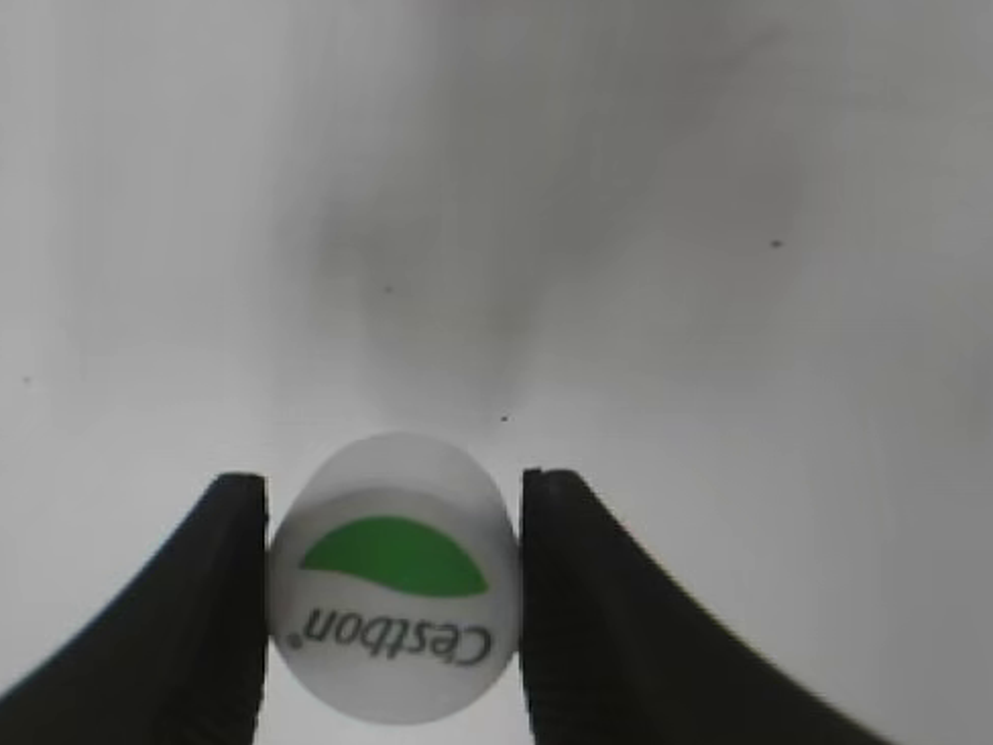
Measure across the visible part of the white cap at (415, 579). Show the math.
Real span ≈ 2.7 cm
Opposite edges: (269, 579), (517, 579)
Span in pixels = 517 - 269 = 248 px
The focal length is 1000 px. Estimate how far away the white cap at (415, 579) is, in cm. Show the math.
Distance = focal length · real span / span in pixels = 1000 · 2.7 / 248 = 10.9 cm
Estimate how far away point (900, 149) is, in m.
0.143
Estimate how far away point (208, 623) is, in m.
0.086
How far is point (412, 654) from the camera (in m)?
0.108
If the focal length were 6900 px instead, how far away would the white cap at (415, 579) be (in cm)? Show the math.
Distance = focal length · real span / span in pixels = 6900 · 2.7 / 248 = 75.1 cm
